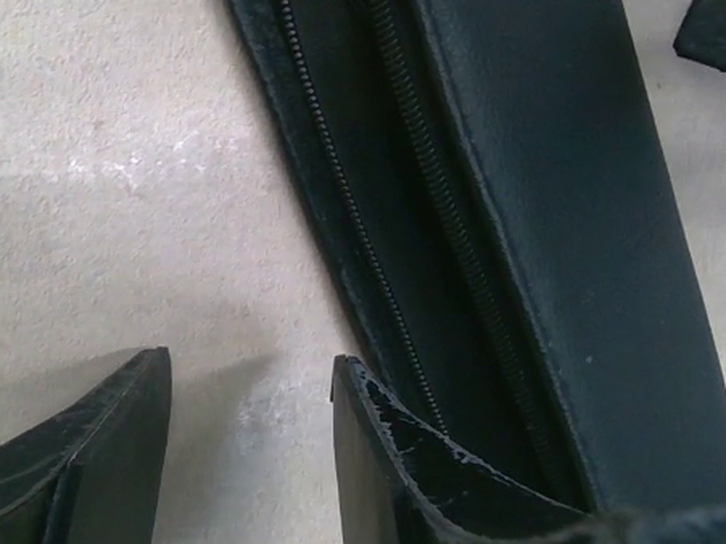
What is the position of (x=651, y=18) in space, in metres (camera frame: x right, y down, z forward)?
(0.091, -0.081, 0.229)

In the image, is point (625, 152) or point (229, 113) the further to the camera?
point (625, 152)

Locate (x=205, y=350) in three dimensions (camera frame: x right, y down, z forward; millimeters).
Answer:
(-36, 18, 154)

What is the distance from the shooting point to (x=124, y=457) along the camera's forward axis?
100mm

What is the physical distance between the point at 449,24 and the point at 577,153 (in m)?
0.052

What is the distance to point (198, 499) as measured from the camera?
15.5cm

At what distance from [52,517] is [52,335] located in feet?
0.247

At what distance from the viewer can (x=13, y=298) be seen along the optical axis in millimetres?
131

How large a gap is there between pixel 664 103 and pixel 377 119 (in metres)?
0.120

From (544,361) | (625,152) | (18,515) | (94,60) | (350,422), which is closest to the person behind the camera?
(18,515)

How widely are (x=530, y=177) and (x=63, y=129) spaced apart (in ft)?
0.344

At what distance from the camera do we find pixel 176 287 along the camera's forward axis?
14.9 centimetres

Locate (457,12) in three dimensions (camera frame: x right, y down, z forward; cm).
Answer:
(2.0, -5.7, 15.2)

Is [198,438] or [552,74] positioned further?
[552,74]

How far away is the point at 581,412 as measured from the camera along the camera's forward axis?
176mm

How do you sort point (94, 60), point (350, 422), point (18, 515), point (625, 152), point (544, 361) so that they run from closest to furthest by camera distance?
1. point (18, 515)
2. point (350, 422)
3. point (94, 60)
4. point (544, 361)
5. point (625, 152)

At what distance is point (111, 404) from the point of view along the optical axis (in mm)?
104

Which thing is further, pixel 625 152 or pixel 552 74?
pixel 625 152

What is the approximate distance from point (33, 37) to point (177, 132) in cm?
3.5

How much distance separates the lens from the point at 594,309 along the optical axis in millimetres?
182

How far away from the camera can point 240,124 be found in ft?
0.510

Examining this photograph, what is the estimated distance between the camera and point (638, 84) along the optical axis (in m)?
0.206

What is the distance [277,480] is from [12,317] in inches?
2.86
